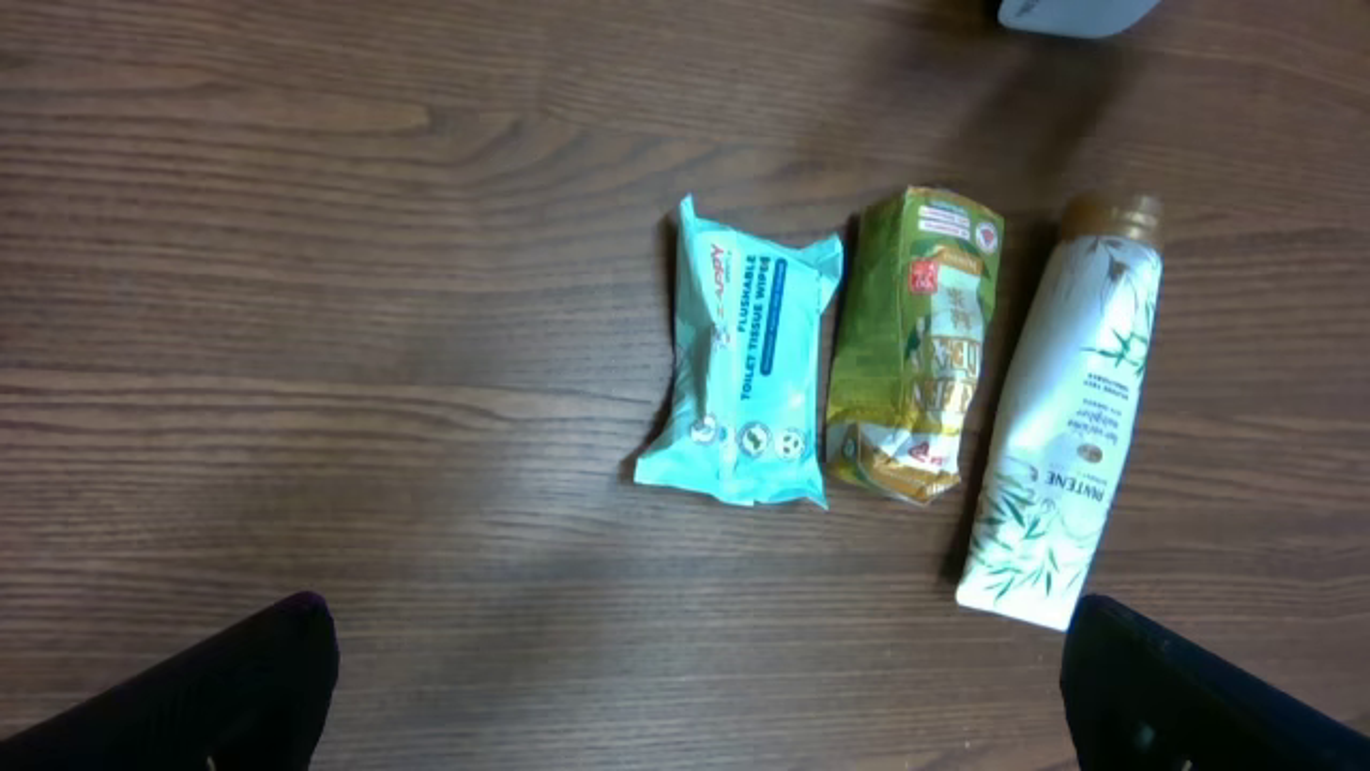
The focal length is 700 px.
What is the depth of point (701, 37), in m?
0.337
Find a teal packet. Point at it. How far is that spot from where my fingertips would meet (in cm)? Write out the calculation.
Where the fingertips would meet: at (680, 634), depth ~ 9.5 cm
Teal packet: at (735, 448), depth ~ 28.3 cm
Forward = object depth - fingertip depth = 28.3 - 9.5 = 18.8 cm
Right of the fingertips ~ 2.0 cm
Down from the fingertips ~ -0.9 cm
Total distance = sqrt(forward**2 + right**2 + down**2) = sqrt(18.8**2 + 2.0**2 + (-0.9)**2) = 18.9 cm
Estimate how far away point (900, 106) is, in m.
0.360
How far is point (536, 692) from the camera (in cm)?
28.3
